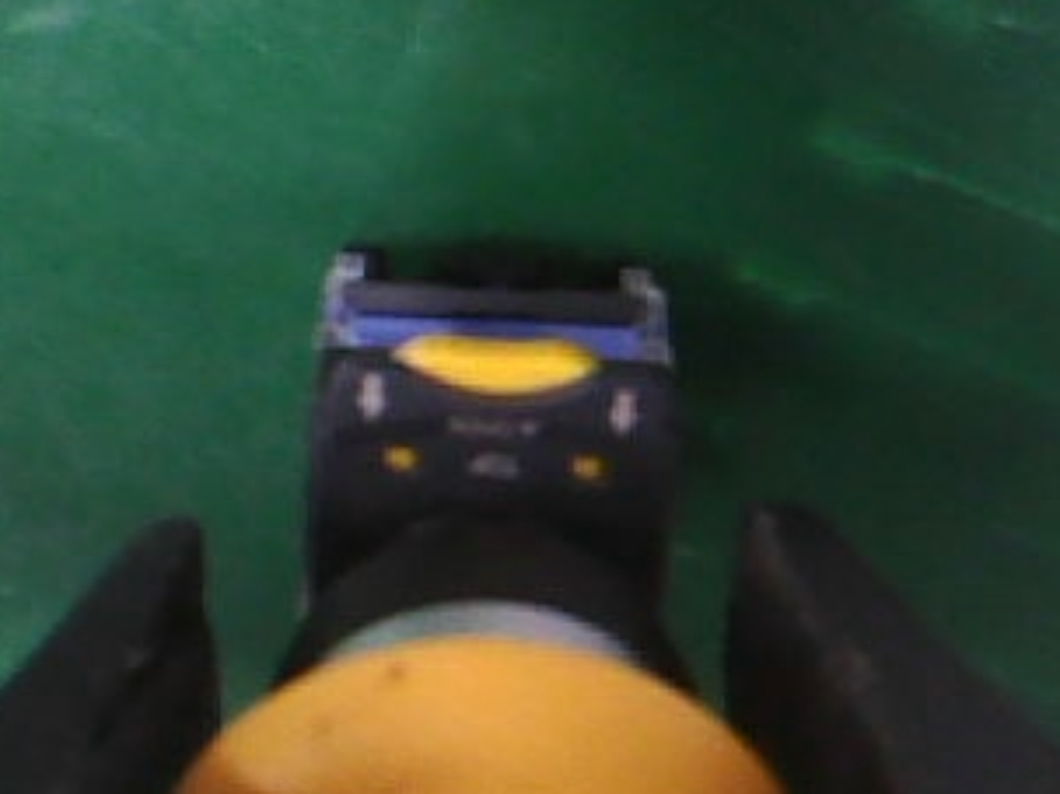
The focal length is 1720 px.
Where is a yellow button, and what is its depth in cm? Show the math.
Position in the image: (467, 362)
Opposite edges: (396, 359), (592, 371)
Span in the image = sqrt((592 - 396)**2 + (371 - 359)**2) = 196 px
Actual span ~ 1.4 cm
Distance from the camera = focal length * actual span / span in the image = 1720 * 1.4 / 196 = 12.3 cm
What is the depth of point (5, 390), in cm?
16.4
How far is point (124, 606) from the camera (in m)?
0.099
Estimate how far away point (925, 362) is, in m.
0.163
